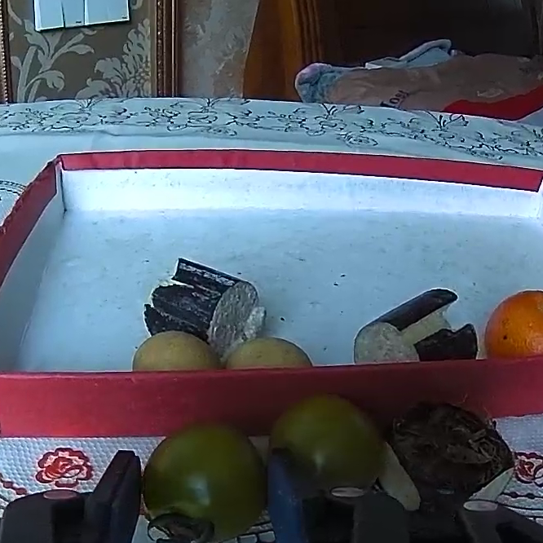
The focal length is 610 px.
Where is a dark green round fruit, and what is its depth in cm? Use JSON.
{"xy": [202, 481], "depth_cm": 14.4}
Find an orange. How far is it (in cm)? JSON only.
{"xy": [533, 323], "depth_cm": 20.3}
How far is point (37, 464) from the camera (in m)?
0.186
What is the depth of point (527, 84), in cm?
143.2
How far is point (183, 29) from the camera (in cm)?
107.7
